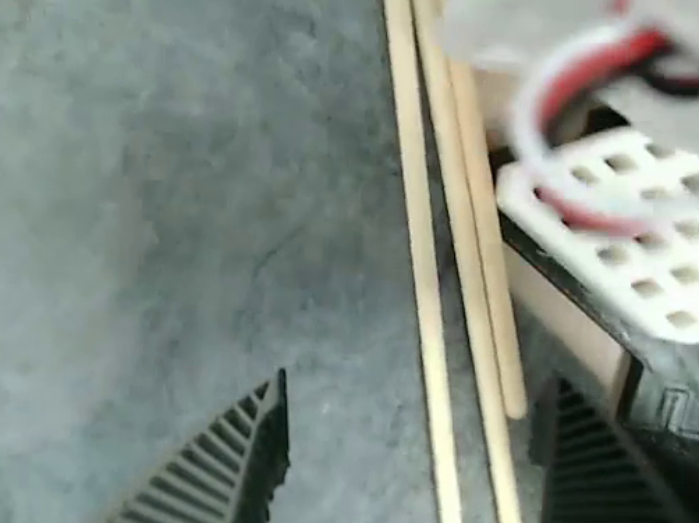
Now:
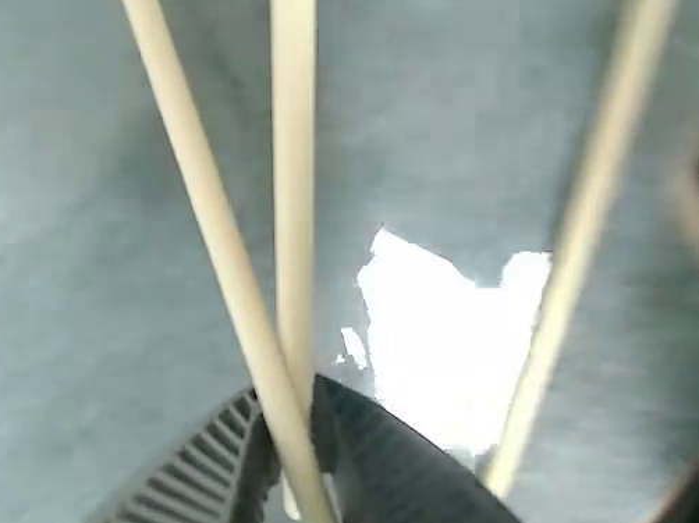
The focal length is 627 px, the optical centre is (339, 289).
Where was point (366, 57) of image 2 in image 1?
[144, 168]
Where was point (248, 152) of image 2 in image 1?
[63, 266]
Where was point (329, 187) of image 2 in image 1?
[139, 283]
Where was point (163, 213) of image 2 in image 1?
[1, 334]
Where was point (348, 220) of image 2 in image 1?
[164, 310]
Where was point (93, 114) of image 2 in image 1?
out of view
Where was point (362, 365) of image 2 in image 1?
hidden
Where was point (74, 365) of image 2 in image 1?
out of view
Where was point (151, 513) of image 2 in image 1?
on the gripper
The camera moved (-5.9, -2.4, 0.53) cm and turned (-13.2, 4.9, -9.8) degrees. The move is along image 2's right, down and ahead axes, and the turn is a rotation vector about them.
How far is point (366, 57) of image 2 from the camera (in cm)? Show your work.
Same point in image 1: (144, 168)
Lens distortion: small
Corrected for the turn = (144, 168) rotated by (13.2, -4.9, 9.8) degrees = (104, -39)
Shift in x = 104 − 366 = -262 px
Pixels from centre = 104 − 339 = -235 px
Depth = (focal length × move right − pixels from centre × move ahead) / shift = (627 × (-5.9) − (-235) × 0.53) / (-262) = (-3699.3 − (-124.55)) / (-262) = -3574.75 / (-262) = 13.6 cm
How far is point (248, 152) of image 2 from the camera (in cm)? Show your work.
Same point in image 1: (63, 266)
Lens distortion: small
Corrected for the turn = (63, 266) rotated by (13.2, -4.9, 9.8) degrees = (3, 57)
Shift in x = 3 − 248 = -245 px
Pixels from centre = 3 − 339 = -336 px
Depth = (focal length × move right − pixels from centre × move ahead) / shift = (627 × (-5.9) − (-336) × 0.53) / (-245) = (-3699.3 − (-178.08)) / (-245) = -3521.22 / (-245) = 14.4 cm
